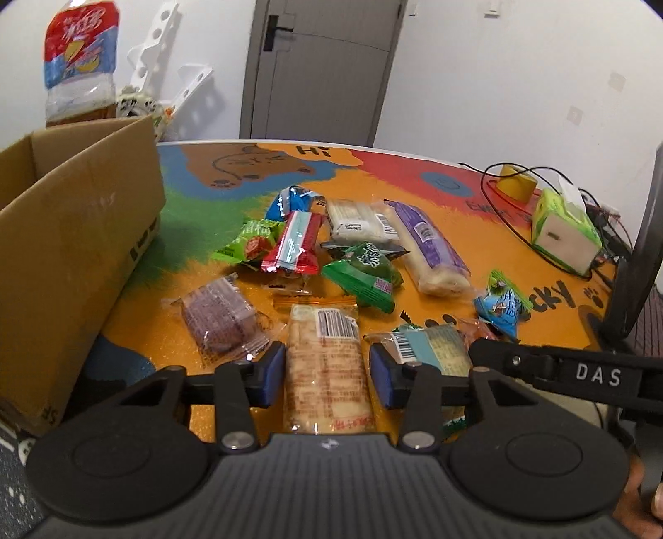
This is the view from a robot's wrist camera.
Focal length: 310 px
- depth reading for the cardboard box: 11.4 cm
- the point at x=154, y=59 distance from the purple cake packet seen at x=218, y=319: 176.0 cm
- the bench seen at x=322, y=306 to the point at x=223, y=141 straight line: No bench in this image
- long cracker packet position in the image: x=325, y=365
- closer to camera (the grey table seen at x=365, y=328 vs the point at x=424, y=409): No grey table visible
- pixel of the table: x=456, y=195
